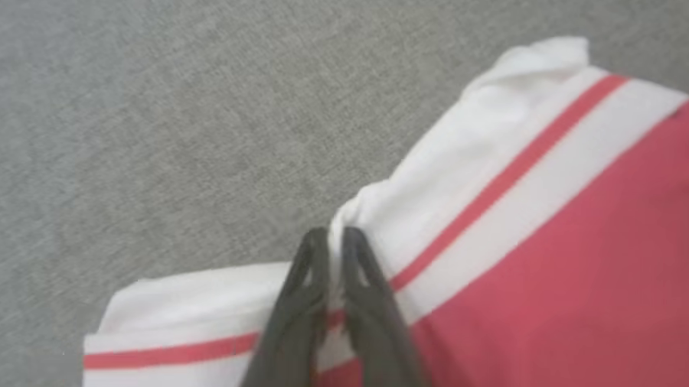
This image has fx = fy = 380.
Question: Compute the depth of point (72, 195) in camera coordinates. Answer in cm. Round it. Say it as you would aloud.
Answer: ten centimetres

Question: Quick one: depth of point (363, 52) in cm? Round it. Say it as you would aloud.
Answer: eleven centimetres

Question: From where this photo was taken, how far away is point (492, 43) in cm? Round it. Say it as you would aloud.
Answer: eleven centimetres

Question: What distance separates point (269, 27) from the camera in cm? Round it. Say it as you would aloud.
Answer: eleven centimetres

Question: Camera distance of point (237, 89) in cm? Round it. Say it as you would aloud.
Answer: eleven centimetres

